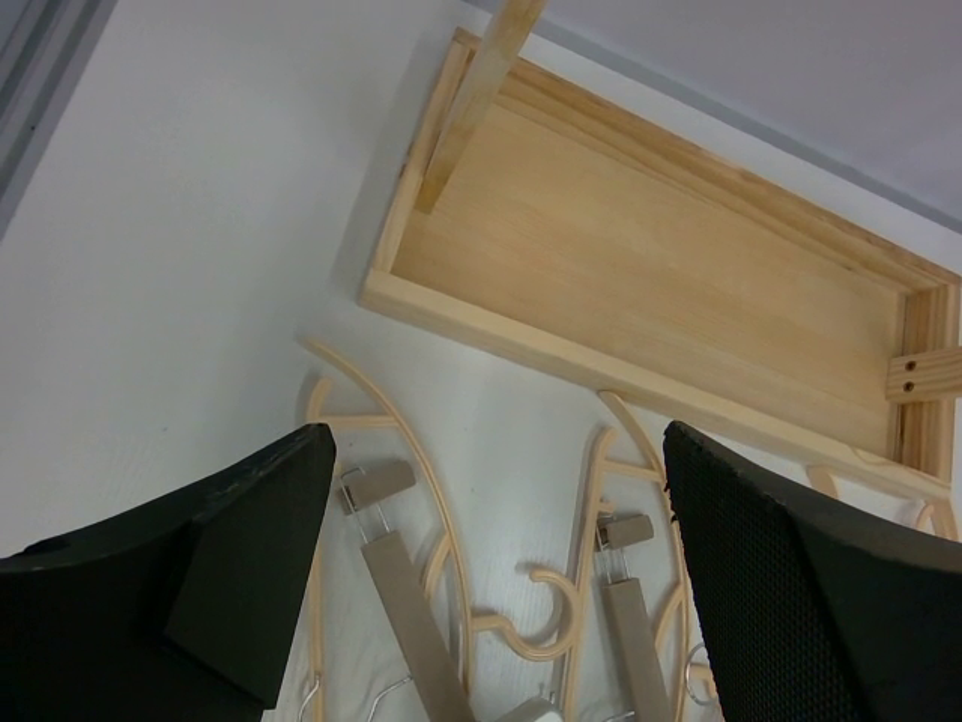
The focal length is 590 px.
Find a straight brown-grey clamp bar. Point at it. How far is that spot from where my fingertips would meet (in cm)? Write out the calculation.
Where the fingertips would meet: at (492, 437), depth ≈ 14.9 cm
Straight brown-grey clamp bar: at (432, 670), depth ≈ 41.7 cm
Ahead = object depth − fingertip depth = 41.7 − 14.9 = 26.8 cm
Right of the fingertips ≈ -4.1 cm
Down from the fingertips ≈ 20.1 cm
Total distance = √(ahead² + right² + down²) = √(26.8² + (-4.1)² + 20.1²) = 33.7 cm
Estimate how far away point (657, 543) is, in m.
0.496
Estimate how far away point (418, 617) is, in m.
0.422
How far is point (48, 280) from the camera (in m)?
0.394
